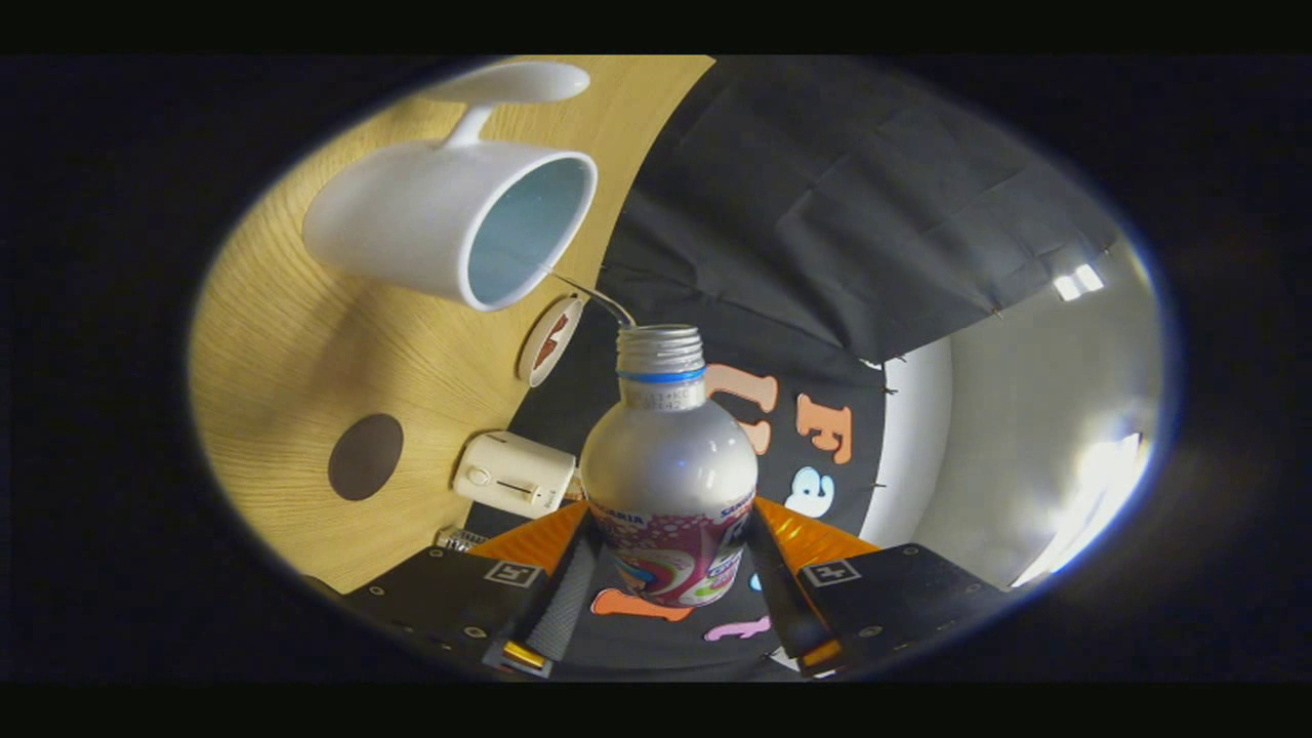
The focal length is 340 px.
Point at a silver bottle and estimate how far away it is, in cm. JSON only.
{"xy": [667, 464], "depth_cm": 9.6}
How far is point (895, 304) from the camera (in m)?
0.824
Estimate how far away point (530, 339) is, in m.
0.461
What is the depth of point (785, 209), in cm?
65.8
